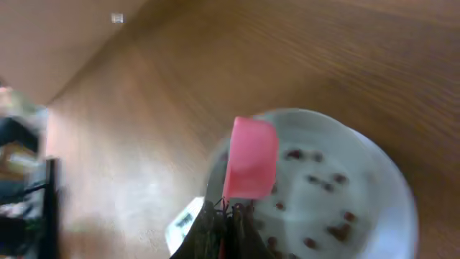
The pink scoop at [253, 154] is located 1 inch from the end effector's fingertips.
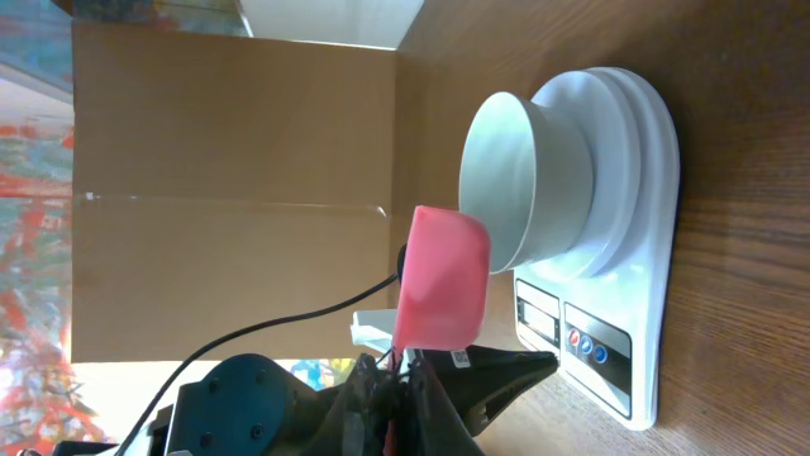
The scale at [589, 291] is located 8 inches from the end effector's fingertips.
